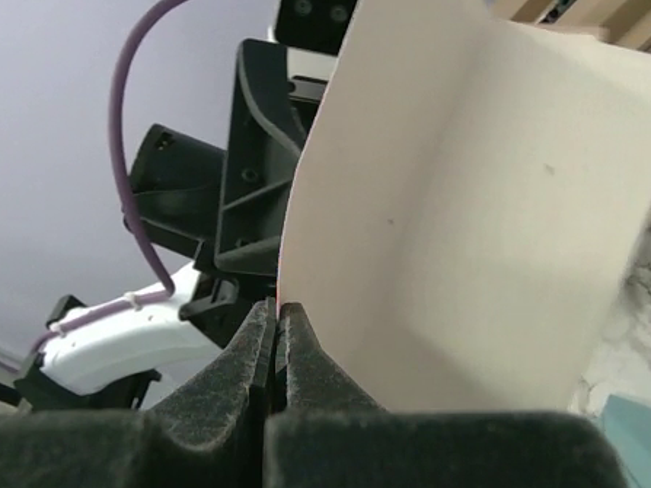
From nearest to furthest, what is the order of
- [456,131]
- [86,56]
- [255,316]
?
[255,316], [456,131], [86,56]

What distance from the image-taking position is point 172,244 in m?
0.352

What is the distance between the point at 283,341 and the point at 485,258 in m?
0.092

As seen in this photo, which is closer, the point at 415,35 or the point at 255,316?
the point at 255,316

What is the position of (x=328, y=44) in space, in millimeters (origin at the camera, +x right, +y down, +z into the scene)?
(1, -100, 285)

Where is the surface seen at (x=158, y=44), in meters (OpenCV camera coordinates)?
(-0.211, -0.252, 0.708)

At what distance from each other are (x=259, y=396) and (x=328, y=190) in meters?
0.089

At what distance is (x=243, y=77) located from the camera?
233 millimetres

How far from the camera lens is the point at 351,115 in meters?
0.164

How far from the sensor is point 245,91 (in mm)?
231

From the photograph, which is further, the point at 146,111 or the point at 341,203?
the point at 146,111

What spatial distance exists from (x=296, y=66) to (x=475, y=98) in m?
0.110

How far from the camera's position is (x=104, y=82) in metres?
0.718

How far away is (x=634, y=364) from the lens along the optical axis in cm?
51.2

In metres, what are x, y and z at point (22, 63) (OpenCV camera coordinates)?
(-0.383, -0.228, 0.700)

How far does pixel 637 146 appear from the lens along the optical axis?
0.165 meters

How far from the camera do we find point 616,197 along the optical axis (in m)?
0.167

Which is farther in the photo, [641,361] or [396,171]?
[641,361]

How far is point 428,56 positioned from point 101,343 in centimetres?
37.0

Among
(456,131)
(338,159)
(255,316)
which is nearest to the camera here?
(255,316)

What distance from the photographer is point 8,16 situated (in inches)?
26.67

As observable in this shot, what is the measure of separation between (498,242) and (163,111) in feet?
2.116

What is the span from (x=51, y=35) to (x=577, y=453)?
0.795 metres
